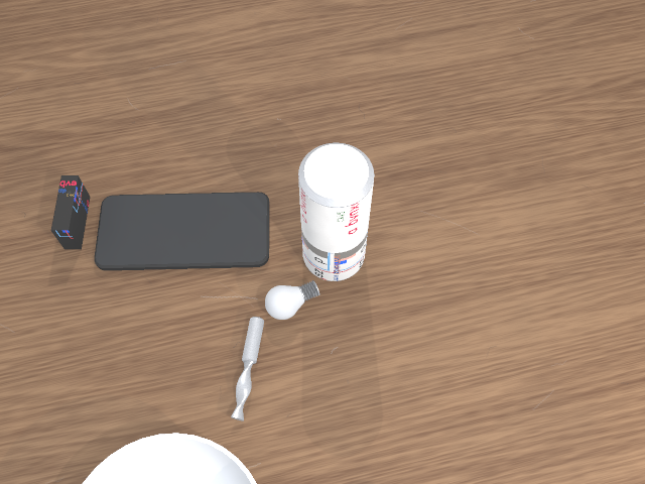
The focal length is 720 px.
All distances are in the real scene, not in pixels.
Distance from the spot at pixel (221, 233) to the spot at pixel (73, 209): 12.4 centimetres
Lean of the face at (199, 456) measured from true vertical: 33°
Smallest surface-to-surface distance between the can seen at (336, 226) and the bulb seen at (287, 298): 0.9 centimetres
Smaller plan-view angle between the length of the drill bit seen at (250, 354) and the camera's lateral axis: 82°
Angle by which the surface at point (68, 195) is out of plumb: 89°
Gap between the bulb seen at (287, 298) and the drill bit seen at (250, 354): 0.7 centimetres
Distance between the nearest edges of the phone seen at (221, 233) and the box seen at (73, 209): 1.3 centimetres
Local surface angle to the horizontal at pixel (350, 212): 90°
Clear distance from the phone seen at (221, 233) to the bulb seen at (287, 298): 2.9 centimetres
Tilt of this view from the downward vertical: 27°
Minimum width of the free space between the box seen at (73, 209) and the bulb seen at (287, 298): 16.9 centimetres
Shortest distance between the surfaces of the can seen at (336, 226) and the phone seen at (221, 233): 2.9 centimetres
